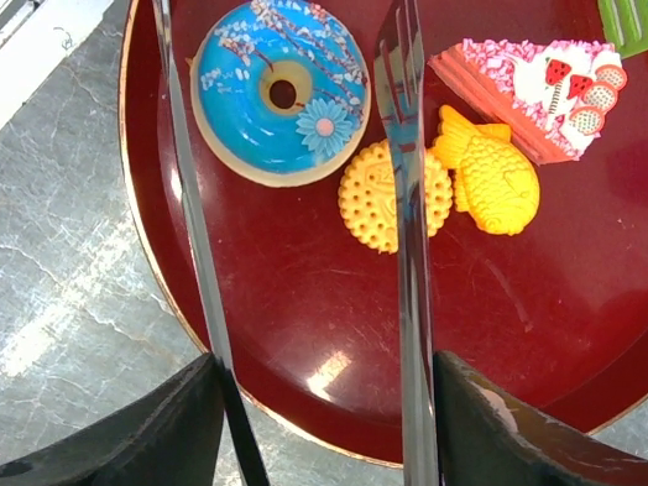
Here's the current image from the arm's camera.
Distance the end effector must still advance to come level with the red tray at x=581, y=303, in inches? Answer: 3.6 in
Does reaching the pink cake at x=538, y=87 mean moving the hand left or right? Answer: right
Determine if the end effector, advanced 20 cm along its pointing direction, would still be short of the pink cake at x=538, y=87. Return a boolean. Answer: false
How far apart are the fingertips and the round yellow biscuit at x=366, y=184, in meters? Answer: 0.101 m
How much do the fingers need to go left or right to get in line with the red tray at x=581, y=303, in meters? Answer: right by 0.130 m
